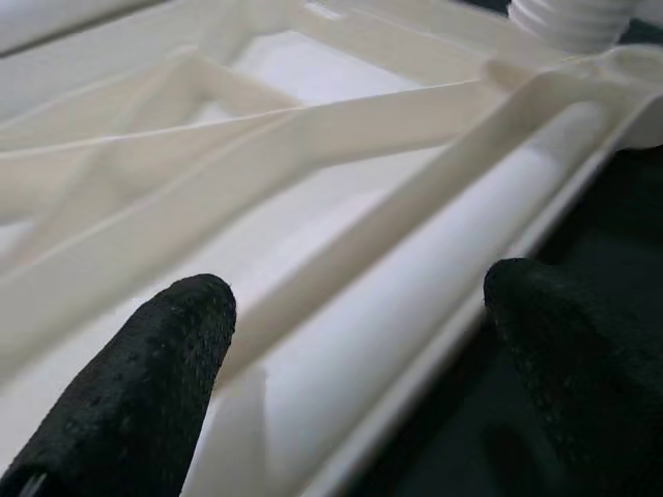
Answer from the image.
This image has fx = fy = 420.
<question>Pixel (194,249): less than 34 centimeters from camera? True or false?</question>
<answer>True</answer>
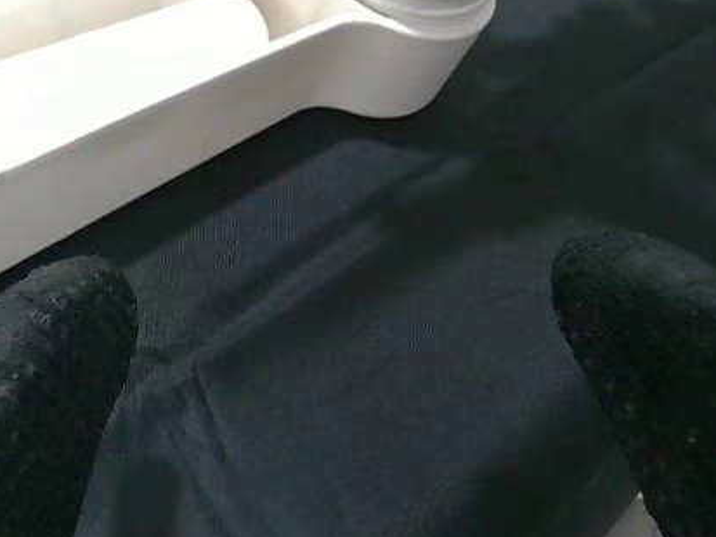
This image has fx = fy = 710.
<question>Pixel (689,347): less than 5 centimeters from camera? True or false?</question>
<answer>False</answer>
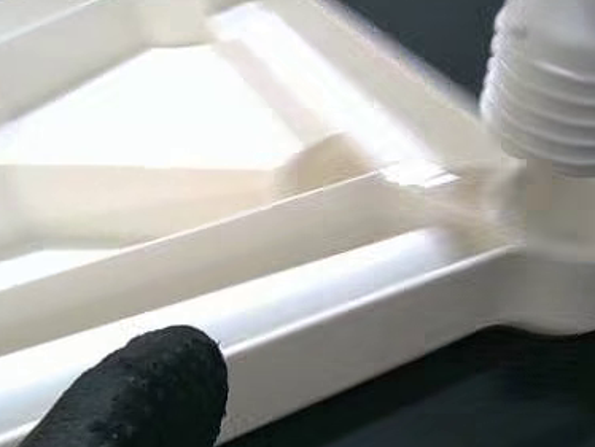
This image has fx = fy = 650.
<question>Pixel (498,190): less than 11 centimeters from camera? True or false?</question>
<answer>False</answer>
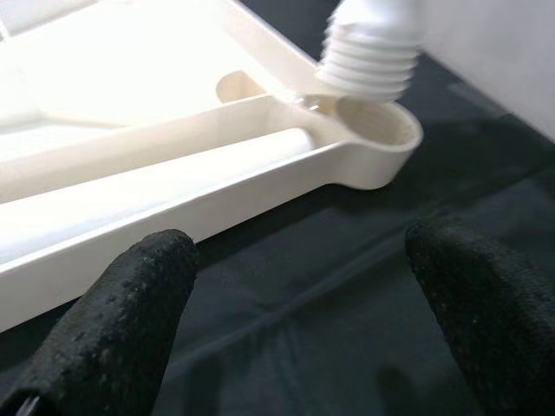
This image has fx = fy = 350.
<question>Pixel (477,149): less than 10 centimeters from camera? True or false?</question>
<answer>False</answer>
